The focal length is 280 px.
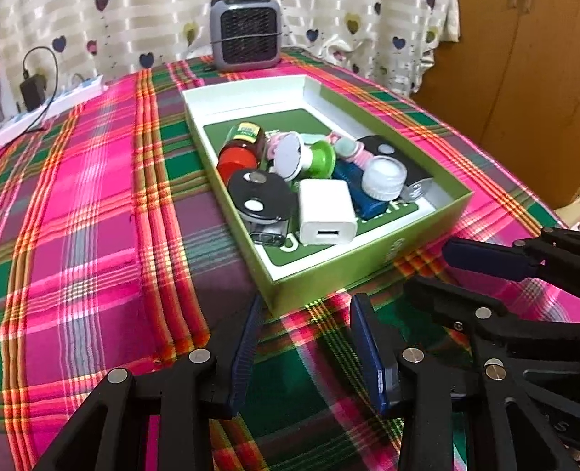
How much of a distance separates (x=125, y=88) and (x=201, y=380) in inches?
20.17

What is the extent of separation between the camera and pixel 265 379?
0.389 ft

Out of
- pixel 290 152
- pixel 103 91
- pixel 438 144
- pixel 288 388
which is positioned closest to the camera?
pixel 288 388

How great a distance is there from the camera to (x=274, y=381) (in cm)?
11.8

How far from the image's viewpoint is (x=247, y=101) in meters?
0.292

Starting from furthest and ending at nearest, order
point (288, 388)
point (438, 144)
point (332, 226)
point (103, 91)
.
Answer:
point (103, 91) → point (438, 144) → point (332, 226) → point (288, 388)

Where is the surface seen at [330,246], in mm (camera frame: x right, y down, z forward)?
(24, 7, 170)

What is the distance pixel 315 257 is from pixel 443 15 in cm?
105.1

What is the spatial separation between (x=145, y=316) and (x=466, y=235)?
0.715 feet

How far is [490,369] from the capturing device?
6.0cm

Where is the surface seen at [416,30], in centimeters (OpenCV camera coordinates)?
(42.0, -69.6, 70.2)

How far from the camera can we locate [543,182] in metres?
0.614

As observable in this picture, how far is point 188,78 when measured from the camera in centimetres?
40.5

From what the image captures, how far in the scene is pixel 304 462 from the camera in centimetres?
9.2

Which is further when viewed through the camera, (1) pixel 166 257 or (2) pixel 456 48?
(2) pixel 456 48

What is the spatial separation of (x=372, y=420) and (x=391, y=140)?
20.2cm

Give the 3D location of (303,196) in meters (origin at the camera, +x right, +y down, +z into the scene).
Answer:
(0.008, -0.023, 0.171)

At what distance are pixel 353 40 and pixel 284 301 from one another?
0.909m

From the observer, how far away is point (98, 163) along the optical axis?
234 mm

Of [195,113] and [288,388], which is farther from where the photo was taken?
[195,113]

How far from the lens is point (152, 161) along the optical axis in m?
0.232

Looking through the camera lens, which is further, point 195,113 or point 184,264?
point 195,113

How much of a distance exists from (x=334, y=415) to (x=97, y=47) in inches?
33.58
